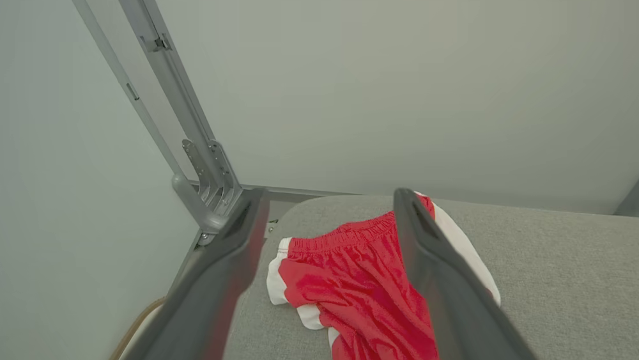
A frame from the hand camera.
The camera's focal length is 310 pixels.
### camera to point (579, 45) longer than camera to point (418, 263)?
Yes

### Which is the more distant of point (96, 63) and point (369, 193)?
Point (369, 193)

### What's the spatial distance between point (579, 45) and point (96, 63)? In centimetres, please.
76.7 cm

### How far does the camera sit from point (165, 187)? In centimetres, please.
67.1 cm

